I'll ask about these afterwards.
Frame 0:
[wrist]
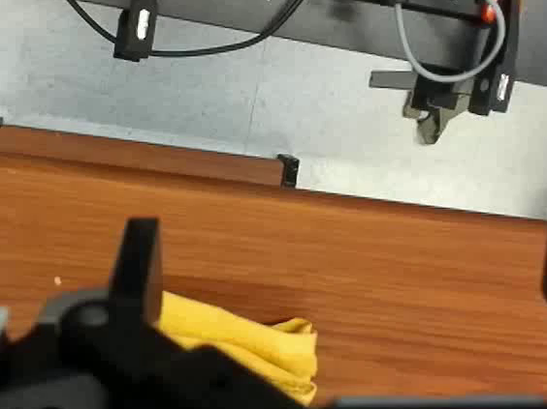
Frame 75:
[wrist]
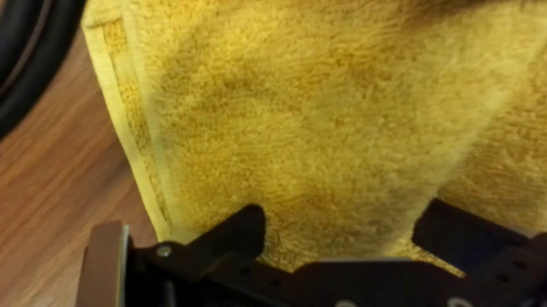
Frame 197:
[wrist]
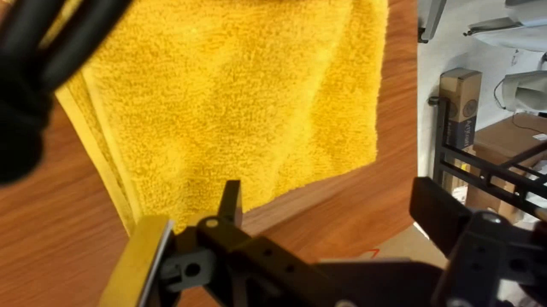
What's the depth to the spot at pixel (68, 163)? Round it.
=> 6 inches
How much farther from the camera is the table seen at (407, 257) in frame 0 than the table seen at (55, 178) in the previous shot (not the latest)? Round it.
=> 15 inches
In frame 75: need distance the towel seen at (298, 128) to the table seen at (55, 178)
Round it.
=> 4 inches
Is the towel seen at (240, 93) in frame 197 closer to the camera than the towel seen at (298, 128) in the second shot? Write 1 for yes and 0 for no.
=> 0
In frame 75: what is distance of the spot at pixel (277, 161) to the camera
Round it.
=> 5 inches
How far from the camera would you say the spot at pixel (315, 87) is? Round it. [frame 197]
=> 8 inches
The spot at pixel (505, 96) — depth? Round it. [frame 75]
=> 5 inches
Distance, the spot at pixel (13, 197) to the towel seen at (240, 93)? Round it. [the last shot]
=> 5 inches
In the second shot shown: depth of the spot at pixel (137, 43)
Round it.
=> 5 inches
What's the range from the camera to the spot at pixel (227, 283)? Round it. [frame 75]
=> 3 inches
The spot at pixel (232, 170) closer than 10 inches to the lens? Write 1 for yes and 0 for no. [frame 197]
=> 1
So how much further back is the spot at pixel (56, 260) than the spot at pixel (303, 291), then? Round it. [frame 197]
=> 4 inches
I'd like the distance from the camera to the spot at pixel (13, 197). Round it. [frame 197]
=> 6 inches
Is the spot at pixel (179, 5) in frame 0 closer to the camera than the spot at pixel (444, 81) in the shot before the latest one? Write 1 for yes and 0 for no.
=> 0
